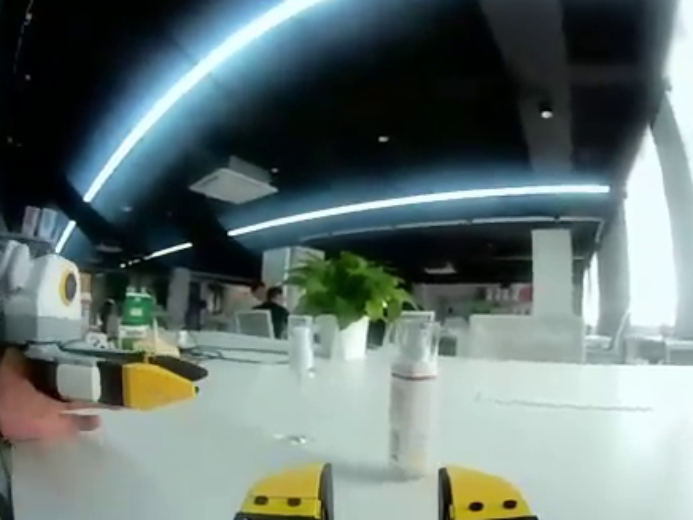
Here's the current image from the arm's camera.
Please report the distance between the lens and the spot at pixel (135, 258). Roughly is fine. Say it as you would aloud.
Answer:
Five hundred eighteen centimetres.
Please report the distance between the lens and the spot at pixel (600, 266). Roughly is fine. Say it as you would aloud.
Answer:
Four hundred three centimetres.
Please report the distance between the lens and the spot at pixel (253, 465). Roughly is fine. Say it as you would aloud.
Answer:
Twenty-three centimetres.
